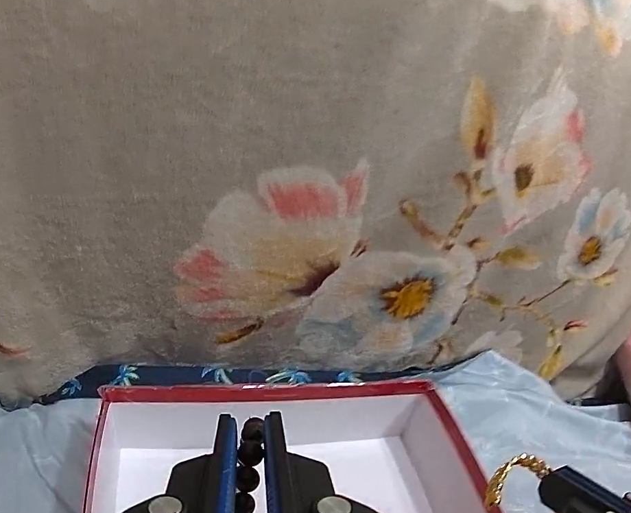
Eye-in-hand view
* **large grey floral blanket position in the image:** (249, 110)
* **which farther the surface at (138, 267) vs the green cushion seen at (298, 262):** can't see any green cushion
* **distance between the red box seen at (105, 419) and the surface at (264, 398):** 145 mm
